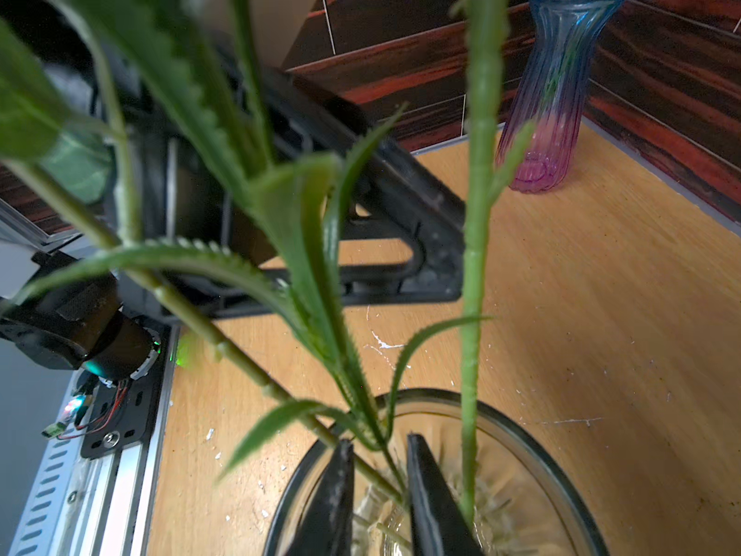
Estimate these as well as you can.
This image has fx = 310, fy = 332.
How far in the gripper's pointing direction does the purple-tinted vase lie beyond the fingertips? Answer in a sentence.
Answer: The axial distance from the jaws to the purple-tinted vase is 343 mm.
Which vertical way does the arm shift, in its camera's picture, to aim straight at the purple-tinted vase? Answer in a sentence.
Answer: To be aimed dead at the purple-tinted vase, I should move in my camera view up.
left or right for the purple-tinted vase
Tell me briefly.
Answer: The purple-tinted vase is positioned to the gripper's right.
